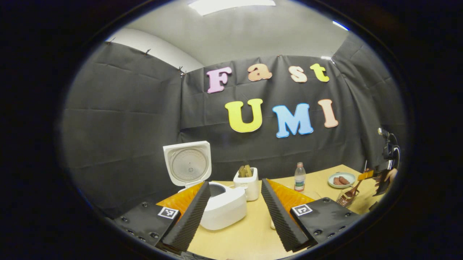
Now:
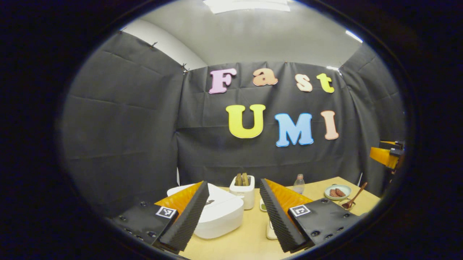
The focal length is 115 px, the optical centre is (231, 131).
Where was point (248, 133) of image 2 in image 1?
[248, 127]
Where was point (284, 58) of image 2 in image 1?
[277, 52]
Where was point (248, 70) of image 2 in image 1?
[242, 67]
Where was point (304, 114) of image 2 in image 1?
[301, 104]
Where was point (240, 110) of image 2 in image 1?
[239, 106]
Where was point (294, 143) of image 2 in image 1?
[294, 133]
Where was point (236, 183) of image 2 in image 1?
[239, 175]
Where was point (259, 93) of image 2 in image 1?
[256, 88]
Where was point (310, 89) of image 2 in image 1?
[305, 79]
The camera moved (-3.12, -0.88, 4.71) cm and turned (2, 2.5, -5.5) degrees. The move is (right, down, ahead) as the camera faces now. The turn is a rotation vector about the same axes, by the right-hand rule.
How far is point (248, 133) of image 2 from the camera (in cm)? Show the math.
Match in image 1: (248, 127)
Lens distortion: small
With the camera's turn undone = (248, 127) rotated by (-2, -2.5, 5.5) degrees = (243, 132)
Disparity in x = 243 - 248 = -5 px, too small to triangulate
Depth: about 96.6 cm
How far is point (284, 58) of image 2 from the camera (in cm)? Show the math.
Match in image 1: (277, 52)
Lens distortion: too large to triangulate
Depth: about 198.9 cm
